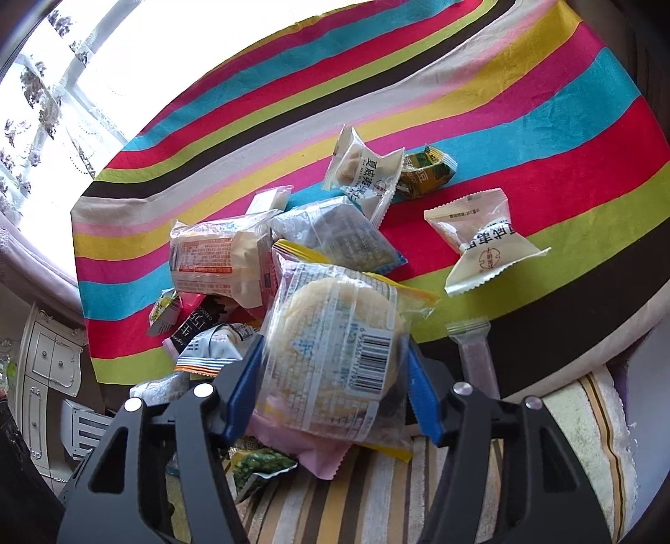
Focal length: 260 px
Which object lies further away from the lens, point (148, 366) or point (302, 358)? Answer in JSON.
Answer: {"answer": "point (148, 366)"}
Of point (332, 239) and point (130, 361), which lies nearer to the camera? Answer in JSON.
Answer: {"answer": "point (332, 239)"}
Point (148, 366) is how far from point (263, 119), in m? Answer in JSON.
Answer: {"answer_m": 0.410}
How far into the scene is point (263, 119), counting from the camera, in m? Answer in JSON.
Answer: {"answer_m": 0.371}
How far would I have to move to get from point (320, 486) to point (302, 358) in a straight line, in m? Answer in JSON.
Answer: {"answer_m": 0.078}
